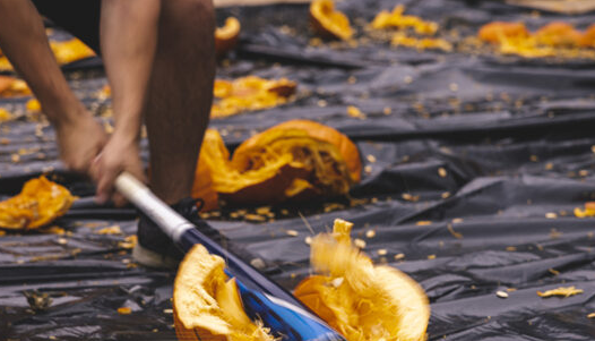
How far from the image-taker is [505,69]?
467 cm

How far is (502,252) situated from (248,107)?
7.50 feet

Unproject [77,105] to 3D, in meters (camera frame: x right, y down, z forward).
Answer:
(-0.49, -0.14, 1.84)

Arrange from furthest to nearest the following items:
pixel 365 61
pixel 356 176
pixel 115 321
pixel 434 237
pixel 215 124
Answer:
1. pixel 365 61
2. pixel 215 124
3. pixel 356 176
4. pixel 434 237
5. pixel 115 321

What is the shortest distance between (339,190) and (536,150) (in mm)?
1036

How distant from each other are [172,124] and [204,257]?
34.8 inches

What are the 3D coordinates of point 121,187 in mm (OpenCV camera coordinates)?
(-377, 37, 1748)

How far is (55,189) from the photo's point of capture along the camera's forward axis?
2858mm

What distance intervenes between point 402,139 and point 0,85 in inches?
107

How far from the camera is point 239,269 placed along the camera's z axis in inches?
67.6

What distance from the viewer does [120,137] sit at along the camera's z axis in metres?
1.80

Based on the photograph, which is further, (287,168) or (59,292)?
(287,168)

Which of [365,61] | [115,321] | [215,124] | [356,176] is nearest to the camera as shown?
[115,321]

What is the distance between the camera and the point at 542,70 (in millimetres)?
4651

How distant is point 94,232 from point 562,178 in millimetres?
1737

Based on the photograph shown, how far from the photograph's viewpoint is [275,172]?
2858 millimetres

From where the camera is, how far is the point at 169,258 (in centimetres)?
233

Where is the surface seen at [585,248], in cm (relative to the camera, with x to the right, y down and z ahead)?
(85, 23, 239)

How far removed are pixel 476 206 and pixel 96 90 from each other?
305cm

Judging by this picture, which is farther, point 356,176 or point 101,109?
point 101,109

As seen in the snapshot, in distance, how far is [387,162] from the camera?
11.3 ft

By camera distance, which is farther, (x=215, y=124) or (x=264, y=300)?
(x=215, y=124)

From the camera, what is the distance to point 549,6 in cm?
868
